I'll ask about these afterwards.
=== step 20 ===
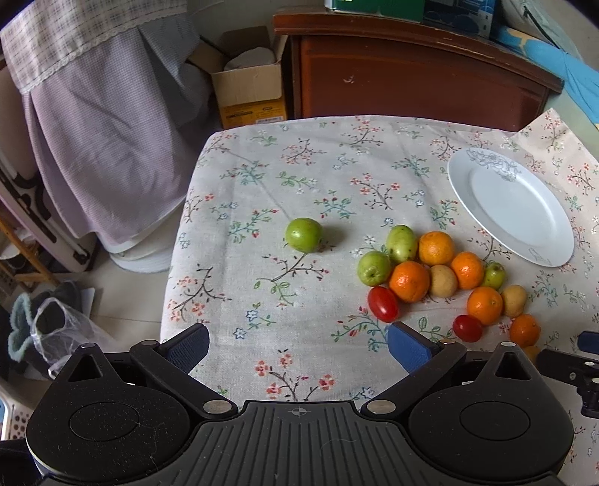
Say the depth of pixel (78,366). 6.5 cm
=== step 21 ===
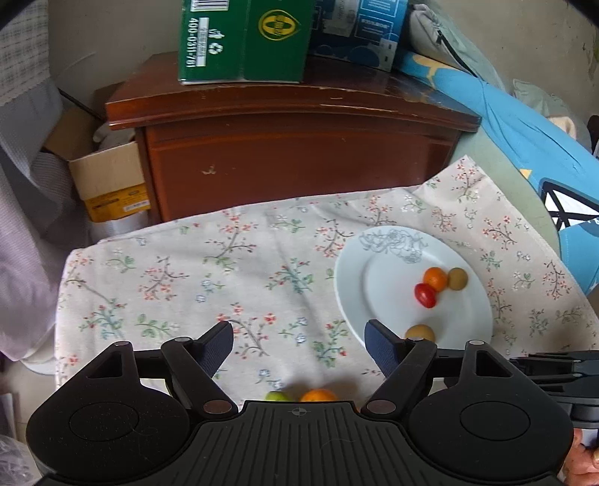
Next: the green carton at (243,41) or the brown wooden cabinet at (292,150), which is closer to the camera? the green carton
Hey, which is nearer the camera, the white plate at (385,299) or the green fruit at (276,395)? the green fruit
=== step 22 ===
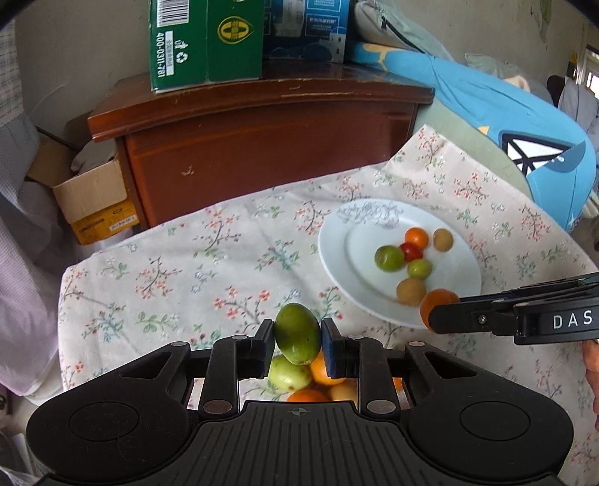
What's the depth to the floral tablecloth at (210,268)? 28.6 cm
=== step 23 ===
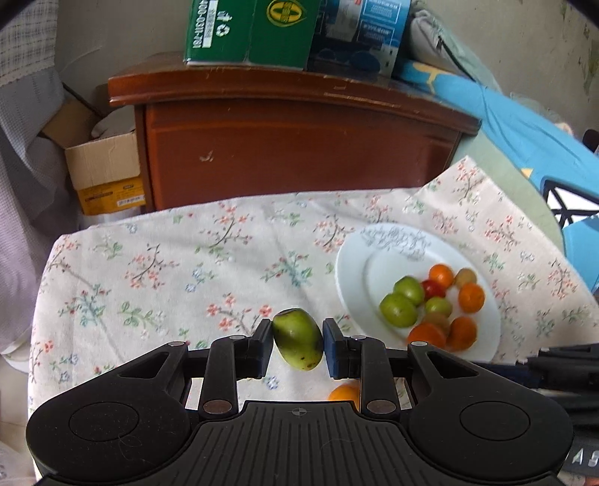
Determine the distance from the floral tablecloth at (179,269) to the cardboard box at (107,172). 23.4 cm
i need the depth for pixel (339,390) 17.4 cm
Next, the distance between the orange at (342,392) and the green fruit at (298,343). 6.7 cm
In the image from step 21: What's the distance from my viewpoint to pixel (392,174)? 38.5 cm
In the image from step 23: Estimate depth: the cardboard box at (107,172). 32.7 cm
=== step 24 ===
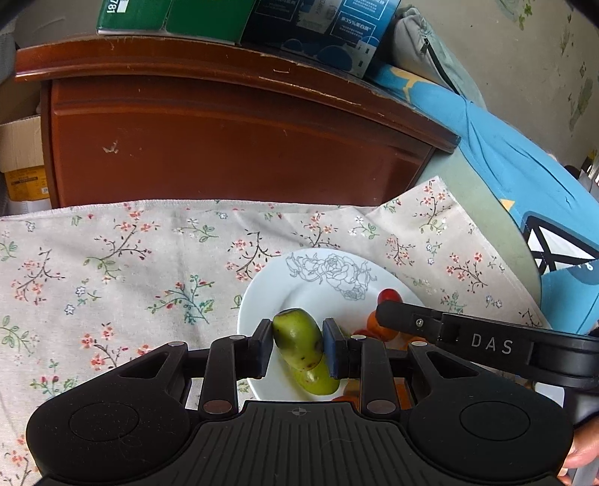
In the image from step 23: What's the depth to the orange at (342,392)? 17.2 cm
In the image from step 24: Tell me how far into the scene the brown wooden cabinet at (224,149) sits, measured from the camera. 23.3 cm
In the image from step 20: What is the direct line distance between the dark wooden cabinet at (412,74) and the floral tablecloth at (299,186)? 23.5 cm
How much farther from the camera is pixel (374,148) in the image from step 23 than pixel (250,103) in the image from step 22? 7.4 cm
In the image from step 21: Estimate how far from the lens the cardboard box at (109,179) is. 33.9 cm
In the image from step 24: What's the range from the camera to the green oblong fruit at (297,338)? 13.6 cm
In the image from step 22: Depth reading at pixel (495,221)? 34.9 cm
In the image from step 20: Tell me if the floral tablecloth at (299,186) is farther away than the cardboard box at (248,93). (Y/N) N
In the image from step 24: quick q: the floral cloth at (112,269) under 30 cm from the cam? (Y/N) Y
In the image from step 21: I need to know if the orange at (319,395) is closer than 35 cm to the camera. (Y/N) Y
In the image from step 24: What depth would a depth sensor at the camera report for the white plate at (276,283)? 22.9 cm
